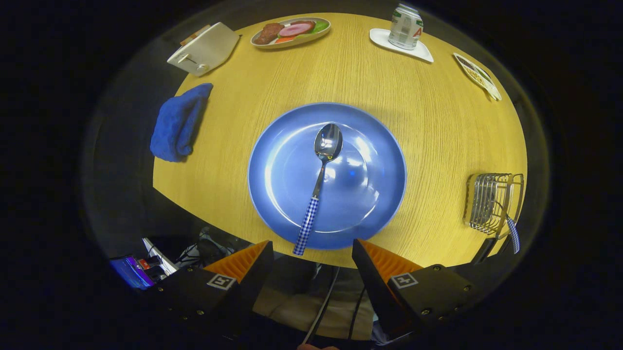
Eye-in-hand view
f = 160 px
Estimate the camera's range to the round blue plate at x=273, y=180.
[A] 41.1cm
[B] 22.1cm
[B]
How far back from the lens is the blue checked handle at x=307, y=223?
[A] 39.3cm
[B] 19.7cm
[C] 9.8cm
[B]
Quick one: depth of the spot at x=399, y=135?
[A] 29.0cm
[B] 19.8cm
[B]
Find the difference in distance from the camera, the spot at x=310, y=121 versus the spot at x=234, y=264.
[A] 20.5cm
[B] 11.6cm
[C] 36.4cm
[B]
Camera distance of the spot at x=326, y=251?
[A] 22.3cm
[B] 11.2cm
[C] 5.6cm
[A]
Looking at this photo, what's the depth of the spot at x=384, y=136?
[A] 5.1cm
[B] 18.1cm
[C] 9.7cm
[B]
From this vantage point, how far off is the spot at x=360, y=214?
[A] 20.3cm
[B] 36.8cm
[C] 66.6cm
[A]
